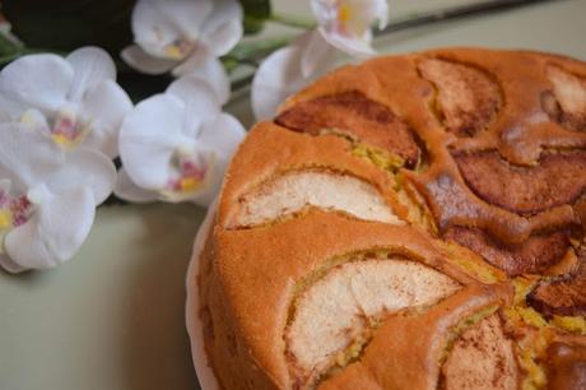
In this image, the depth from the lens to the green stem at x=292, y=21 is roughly 638 mm.
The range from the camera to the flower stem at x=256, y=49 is 636 mm.
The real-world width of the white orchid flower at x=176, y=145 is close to 75 mm.
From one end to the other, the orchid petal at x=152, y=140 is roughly 52 mm.
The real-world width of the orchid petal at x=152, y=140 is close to 34 mm.
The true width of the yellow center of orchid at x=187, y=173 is 22 mm.
